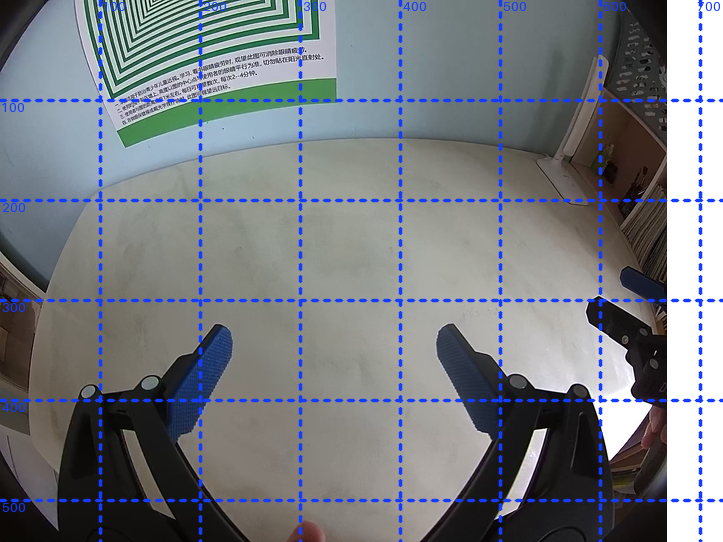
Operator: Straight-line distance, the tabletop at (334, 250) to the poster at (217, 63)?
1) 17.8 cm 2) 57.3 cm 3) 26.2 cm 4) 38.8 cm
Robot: 4) 38.8 cm
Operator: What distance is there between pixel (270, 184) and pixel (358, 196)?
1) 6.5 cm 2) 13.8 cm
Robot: 2) 13.8 cm
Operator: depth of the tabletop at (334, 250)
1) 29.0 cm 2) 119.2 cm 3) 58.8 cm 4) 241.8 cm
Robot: 1) 29.0 cm
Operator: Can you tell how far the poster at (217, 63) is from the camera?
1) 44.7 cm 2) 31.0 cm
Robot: 2) 31.0 cm
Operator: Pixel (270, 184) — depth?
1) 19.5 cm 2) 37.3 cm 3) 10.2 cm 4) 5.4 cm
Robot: 2) 37.3 cm
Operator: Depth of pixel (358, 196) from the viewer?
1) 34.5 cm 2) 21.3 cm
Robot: 1) 34.5 cm
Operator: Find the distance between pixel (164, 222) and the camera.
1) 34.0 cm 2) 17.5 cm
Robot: 1) 34.0 cm
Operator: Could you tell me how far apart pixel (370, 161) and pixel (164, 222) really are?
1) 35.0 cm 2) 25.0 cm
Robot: 1) 35.0 cm
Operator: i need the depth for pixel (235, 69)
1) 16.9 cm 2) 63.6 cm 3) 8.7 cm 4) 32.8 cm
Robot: 4) 32.8 cm
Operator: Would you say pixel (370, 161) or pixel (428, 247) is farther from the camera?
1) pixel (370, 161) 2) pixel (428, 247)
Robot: 1) pixel (370, 161)
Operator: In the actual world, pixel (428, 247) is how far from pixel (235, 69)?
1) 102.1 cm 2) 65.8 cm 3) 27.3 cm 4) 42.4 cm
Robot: 4) 42.4 cm
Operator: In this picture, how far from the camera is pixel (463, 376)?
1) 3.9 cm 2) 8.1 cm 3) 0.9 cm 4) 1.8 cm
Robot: 2) 8.1 cm
